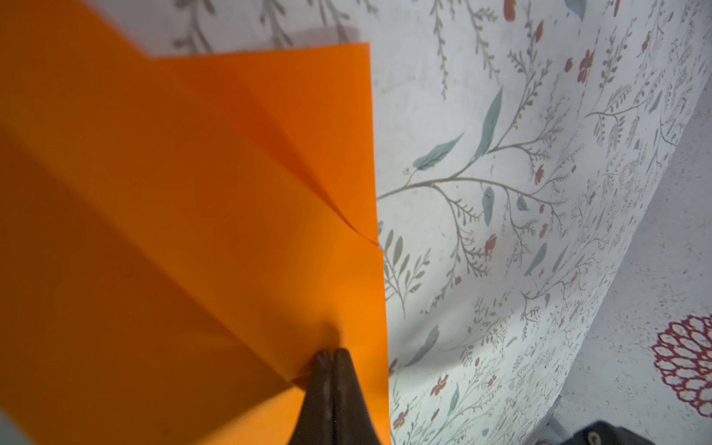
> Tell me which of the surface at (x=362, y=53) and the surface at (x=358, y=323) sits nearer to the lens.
The surface at (x=362, y=53)
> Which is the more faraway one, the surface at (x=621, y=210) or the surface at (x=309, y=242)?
The surface at (x=621, y=210)
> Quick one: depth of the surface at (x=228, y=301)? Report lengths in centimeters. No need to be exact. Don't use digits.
Six centimetres
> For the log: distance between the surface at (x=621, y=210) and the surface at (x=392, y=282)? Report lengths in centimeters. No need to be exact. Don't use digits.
Forty-one centimetres
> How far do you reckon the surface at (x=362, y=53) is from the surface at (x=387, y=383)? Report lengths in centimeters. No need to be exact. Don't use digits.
Thirteen centimetres
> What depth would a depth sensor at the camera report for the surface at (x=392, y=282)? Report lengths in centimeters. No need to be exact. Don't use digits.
Eleven centimetres
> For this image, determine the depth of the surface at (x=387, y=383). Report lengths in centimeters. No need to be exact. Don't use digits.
Thirteen centimetres
